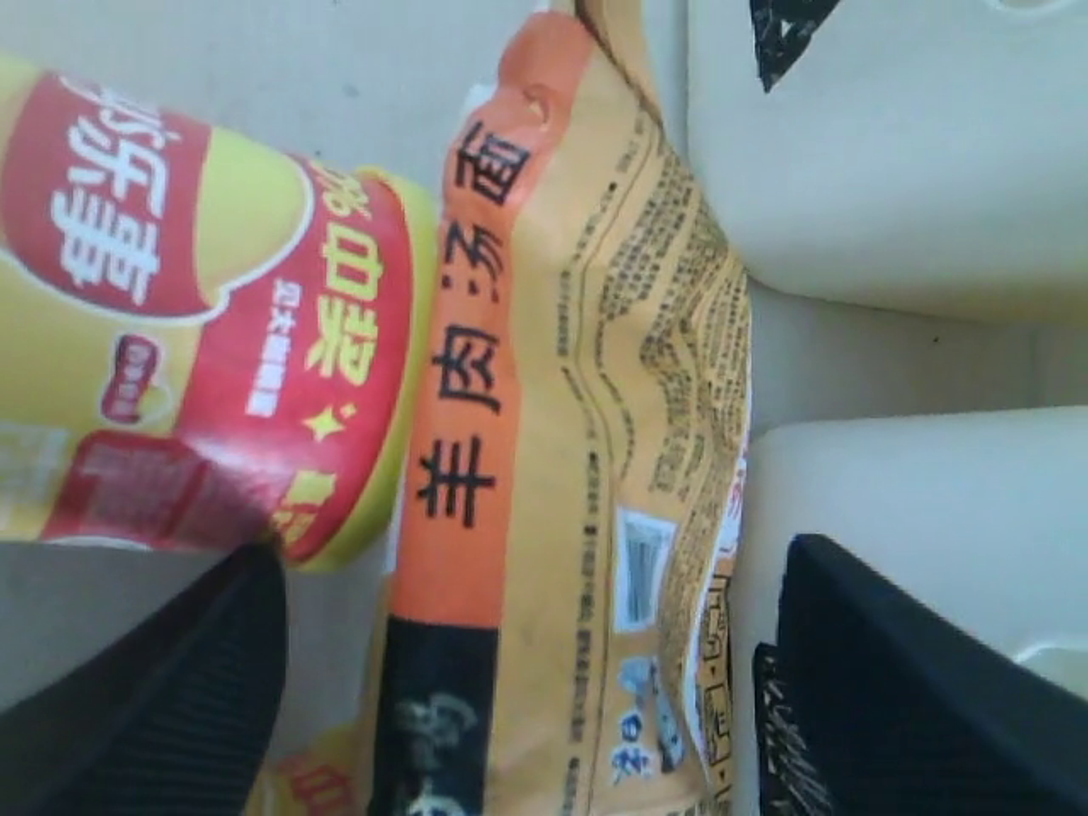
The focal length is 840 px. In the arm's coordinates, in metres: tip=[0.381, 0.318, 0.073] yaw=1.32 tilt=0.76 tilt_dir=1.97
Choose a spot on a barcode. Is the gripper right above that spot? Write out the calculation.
Barcode: at (633, 604)
Where the gripper would land: (539, 595)
Gap right in the image: about 0.011 m
Gap up in the image: about -0.001 m
Image right, in the arm's axes = (cos(yaw), sin(yaw)) = (cos(1.32), sin(1.32)) = (0.248, 0.969)
Image up, in the arm's axes = (-sin(yaw), cos(yaw)) = (-0.969, 0.248)
Move = gap right * image right + gap up * image up = 0.011 * (0.248, 0.969) + (-0.001) * (-0.969, 0.248) = (0.004, 0.010) m
New position = tip + move = (0.381, 0.318) + (0.004, 0.010) = (0.385, 0.328) m
Distance to move = sqrt(0.004^2 + 0.010^2) = 0.011 m
Lined up (within 0.02 m)? 0.011 < 0.02, so yes
